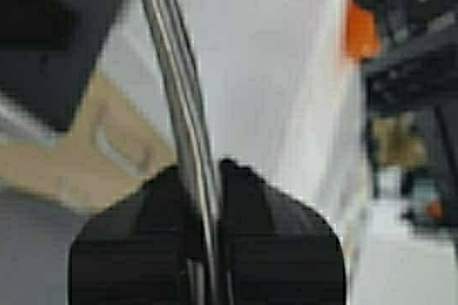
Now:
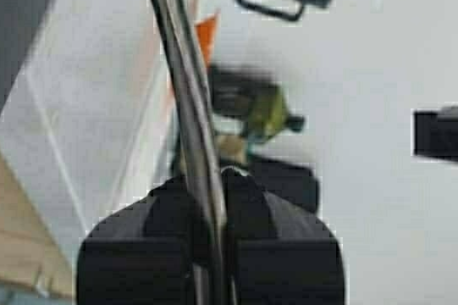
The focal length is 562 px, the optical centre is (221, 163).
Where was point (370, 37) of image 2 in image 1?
out of view
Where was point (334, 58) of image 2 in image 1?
out of view
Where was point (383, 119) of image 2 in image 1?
out of view
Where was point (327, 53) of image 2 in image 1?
out of view
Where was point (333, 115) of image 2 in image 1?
out of view
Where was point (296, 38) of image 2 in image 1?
out of view
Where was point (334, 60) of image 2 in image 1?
out of view
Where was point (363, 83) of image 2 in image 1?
out of view
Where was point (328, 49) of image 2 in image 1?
out of view
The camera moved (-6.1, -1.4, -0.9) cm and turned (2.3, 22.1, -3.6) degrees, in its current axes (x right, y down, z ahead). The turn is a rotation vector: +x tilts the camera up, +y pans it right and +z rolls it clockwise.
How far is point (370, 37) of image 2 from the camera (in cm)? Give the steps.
Same point in image 1: out of view, so can't triangulate
Estimated depth ≈ 111.8 cm
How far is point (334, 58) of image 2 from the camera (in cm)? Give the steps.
Same point in image 1: out of view, so can't triangulate
Estimated depth ≈ 119.6 cm
